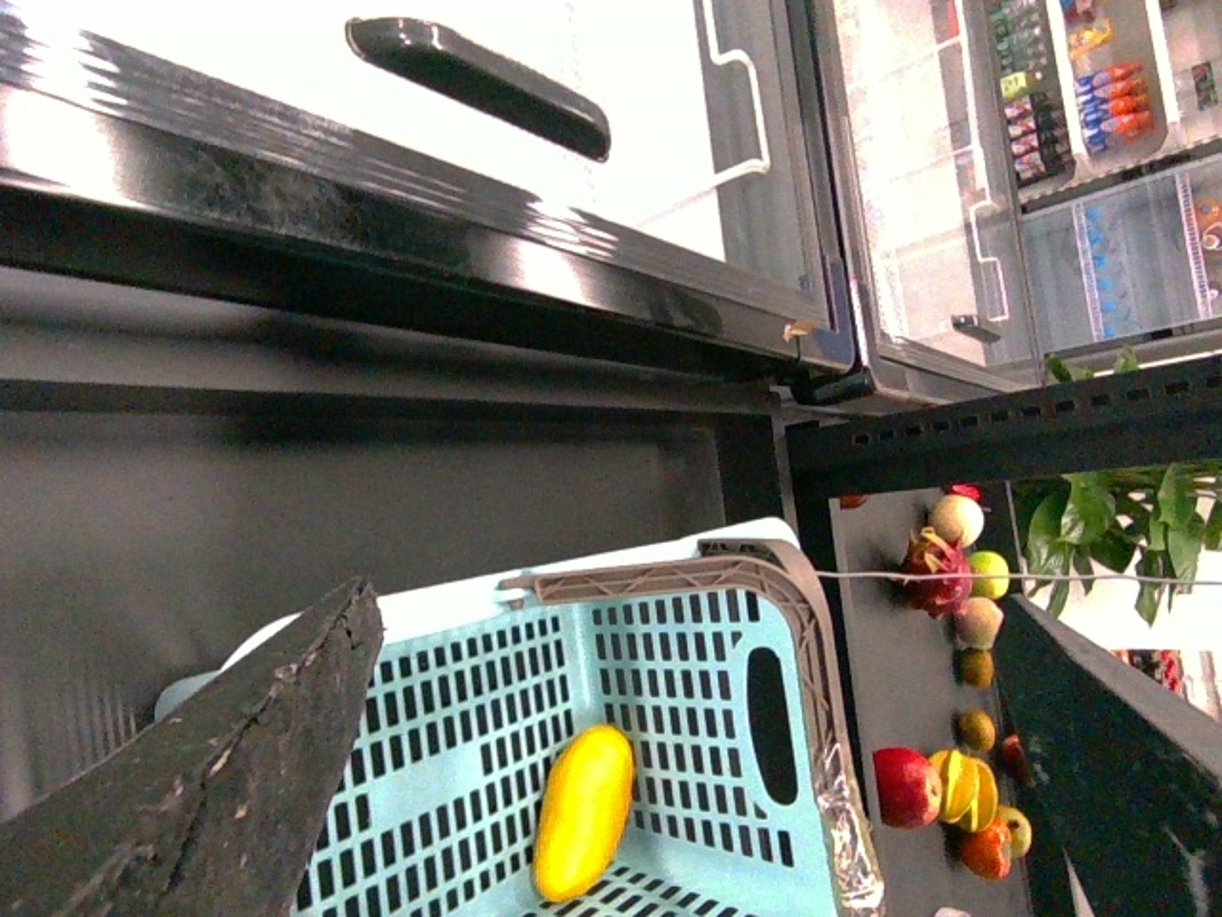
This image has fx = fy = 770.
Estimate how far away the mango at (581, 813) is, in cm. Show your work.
Physical size ≈ 6.2 cm
Edges: (543, 804), (624, 824)
Apparent size = √((624 − 543)² + (824 − 804)²) = 83 px
Distance = focal length × physical size ÷ apparent size = 770 × 6.2 ÷ 83 = 57.5 cm
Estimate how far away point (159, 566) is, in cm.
41.6
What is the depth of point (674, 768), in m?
0.57
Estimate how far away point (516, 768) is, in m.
0.56
